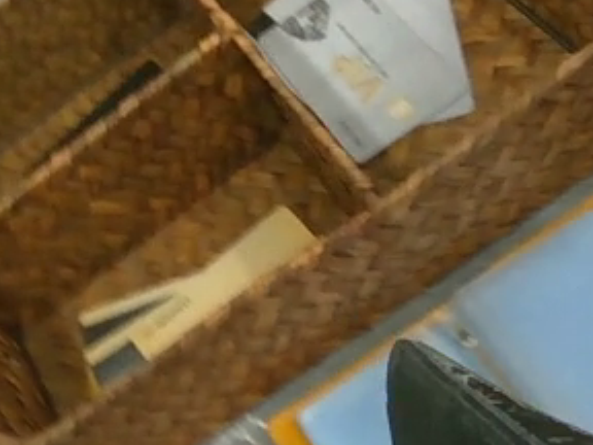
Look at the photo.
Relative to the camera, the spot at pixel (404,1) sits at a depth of 40.5 cm.
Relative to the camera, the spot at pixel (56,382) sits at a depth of 37.0 cm.
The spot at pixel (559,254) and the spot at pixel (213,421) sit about 13.7 cm from each other.
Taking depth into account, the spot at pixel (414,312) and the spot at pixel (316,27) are 14.1 cm apart.
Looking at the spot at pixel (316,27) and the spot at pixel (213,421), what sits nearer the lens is the spot at pixel (213,421).
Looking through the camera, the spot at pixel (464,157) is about 28.8 cm away.
